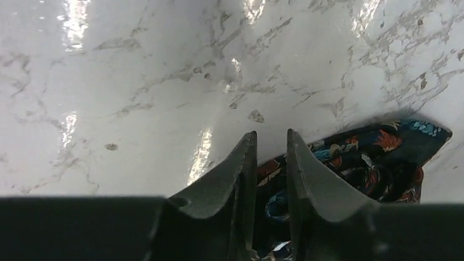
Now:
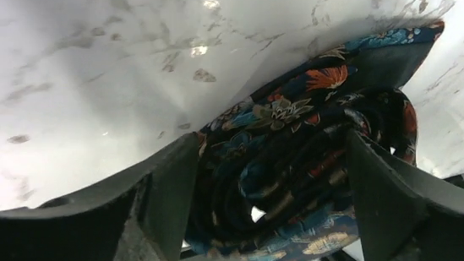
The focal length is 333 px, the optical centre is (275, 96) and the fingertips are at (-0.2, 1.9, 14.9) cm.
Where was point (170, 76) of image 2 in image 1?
[233, 112]
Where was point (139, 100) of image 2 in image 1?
[206, 128]
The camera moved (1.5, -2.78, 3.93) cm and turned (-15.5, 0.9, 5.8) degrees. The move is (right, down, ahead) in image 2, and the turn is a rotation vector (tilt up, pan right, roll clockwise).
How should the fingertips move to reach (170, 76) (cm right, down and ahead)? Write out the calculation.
Match in image 1: (233, 112)
Lens distortion: small
Without the rotation = (233, 112) rotated by (15.5, -0.9, -5.8) degrees = (224, 25)
Parallax in x = 224 - 170 = 54 px
Pixels from centre = 224 - 275 = -51 px
Depth = (focal length × move right - pixels from centre × move ahead) / parallax = (333 × 1.5 - (-51) × 3.93) / 54 = (499.5 - (-200.43)) / 54 = 699.93 / 54 = 13.0 cm
Right of the camera = (x - centre x) × depth / focal length = (170 - 275) × 13.0 / 333 = -4.1 cm
Down from the camera = (y - centre y) × depth / focal length = (76 - 96) × 13.0 / 333 = -0.8 cm
From the fingertips = (right, down, depth) - fingertips = (-4.1, -0.8, 13.0) - (-0.2, 1.9, 14.9) = (-3.9, -2.7, -1.9) cm
Between the fingers? no
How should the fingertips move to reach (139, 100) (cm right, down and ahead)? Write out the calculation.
Match in image 1: (206, 128)
Lens distortion: small
Without the rotation = (206, 128) rotated by (15.5, -0.9, -5.8) degrees = (199, 45)
Parallax in x = 199 - 139 = 60 px
Pixels from centre = 199 - 275 = -76 px
Depth = (focal length × move right - pixels from centre × move ahead) / parallax = (333 × 1.5 - (-76) × 3.93) / 60 = (499.5 - (-298.68)) / 60 = 798.18 / 60 = 13.3 cm
Right of the camera = (x - centre x) × depth / focal length = (139 - 275) × 13.3 / 333 = -5.4 cm
Down from the camera = (y - centre y) × depth / focal length = (100 - 96) × 13.3 / 333 = 0.2 cm
From the fingertips = (right, down, depth) - fingertips = (-5.4, 0.2, 13.3) - (-0.2, 1.9, 14.9) = (-5.2, -1.7, -1.6) cm
Between the fingers? no
